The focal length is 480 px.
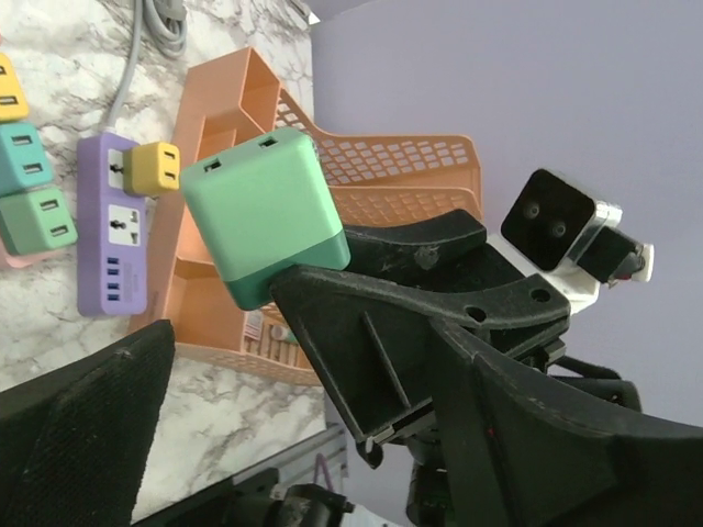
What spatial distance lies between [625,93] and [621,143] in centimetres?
7.1

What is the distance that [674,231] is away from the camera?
2.136 feet

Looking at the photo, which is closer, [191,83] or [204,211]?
[204,211]

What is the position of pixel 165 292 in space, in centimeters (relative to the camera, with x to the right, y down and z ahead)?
(-17.4, 2.7, 43.2)

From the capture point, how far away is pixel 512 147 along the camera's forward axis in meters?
0.746

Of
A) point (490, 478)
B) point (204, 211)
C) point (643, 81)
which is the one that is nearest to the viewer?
point (490, 478)

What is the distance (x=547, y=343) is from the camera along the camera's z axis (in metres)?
0.198

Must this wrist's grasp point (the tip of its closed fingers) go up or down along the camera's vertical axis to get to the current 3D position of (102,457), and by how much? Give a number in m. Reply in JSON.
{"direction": "down", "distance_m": 0.020}

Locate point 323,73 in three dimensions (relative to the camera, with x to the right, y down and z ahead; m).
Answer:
(-0.054, -0.359, 0.898)

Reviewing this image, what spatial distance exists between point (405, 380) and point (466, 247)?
0.080 metres

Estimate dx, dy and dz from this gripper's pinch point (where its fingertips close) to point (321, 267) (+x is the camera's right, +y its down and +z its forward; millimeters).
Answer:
(7, -19, 3)

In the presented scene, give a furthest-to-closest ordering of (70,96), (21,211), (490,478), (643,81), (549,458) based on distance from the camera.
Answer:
(643,81) → (70,96) → (21,211) → (490,478) → (549,458)

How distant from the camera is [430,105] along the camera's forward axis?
80.6 centimetres

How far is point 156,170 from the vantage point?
0.391 metres

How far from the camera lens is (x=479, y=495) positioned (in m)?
0.104

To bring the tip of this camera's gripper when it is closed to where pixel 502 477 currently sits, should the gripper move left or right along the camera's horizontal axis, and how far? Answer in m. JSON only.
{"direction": "right", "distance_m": 0.045}

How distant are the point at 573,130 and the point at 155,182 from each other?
1.960ft

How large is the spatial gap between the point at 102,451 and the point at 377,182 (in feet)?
2.202

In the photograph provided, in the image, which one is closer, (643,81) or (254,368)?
(254,368)

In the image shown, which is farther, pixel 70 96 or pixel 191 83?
pixel 191 83

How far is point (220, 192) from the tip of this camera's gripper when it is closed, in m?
0.048

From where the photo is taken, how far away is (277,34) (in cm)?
74.4

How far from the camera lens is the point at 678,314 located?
0.641 m

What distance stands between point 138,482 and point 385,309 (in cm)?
9.0

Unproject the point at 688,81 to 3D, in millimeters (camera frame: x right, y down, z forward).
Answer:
(446, -242, 659)

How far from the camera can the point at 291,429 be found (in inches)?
27.14

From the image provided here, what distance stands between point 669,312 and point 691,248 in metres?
0.087
